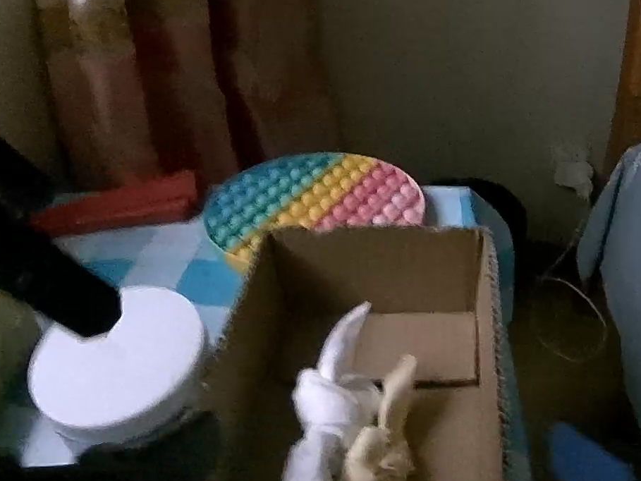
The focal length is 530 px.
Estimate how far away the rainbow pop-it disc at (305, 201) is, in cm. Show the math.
Real size: about 19.0 cm
Opposite edges: (205, 227), (408, 175)
Size in the image = sqrt((408 - 205)^2 + (227 - 175)^2) = 210 px
Depth = focal length * real size / size in the image = 530 * 19.0 / 210 = 48.0 cm
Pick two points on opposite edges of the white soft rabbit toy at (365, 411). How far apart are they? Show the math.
Real size: about 5.4 cm
Opposite edges: (295, 410), (405, 413)
Size in the image = sqrt((405 - 295)^2 + (413 - 410)^2) = 110 px
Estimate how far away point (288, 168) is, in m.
0.499
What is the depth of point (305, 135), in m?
0.968
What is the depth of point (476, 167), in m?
1.163
